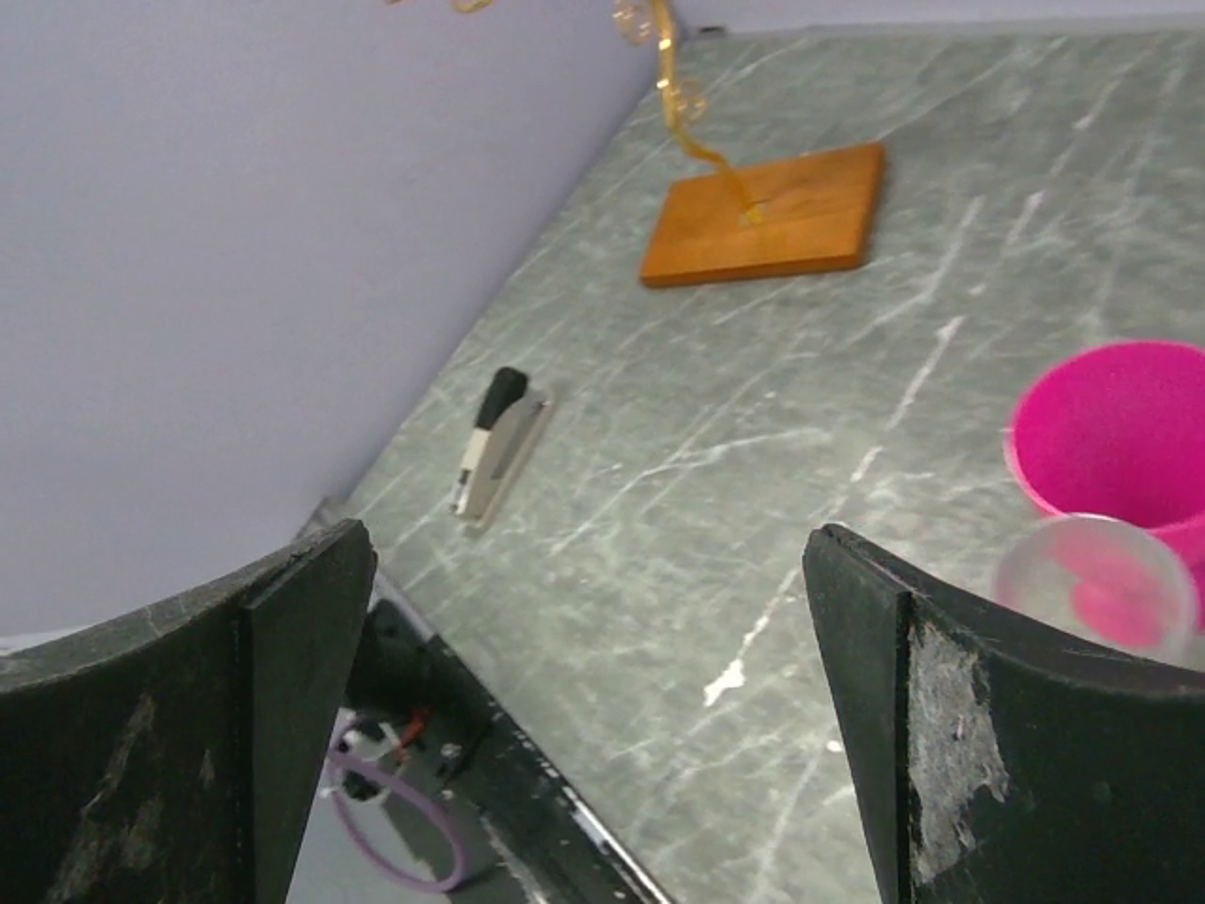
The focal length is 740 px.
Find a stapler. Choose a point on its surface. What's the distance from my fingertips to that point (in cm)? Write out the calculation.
Where the fingertips would meet: at (601, 530), depth ≈ 14.9 cm
Stapler: at (513, 415), depth ≈ 68.7 cm
Forward = object depth − fingertip depth = 68.7 − 14.9 = 53.8 cm
Right of the fingertips ≈ -9.3 cm
Down from the fingertips ≈ -4.6 cm
Straight-line distance = √(forward² + right² + down²) = √(53.8² + (-9.3)² + (-4.6)²) = 54.8 cm
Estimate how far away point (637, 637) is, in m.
0.547
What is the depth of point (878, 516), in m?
0.491
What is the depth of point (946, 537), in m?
0.460
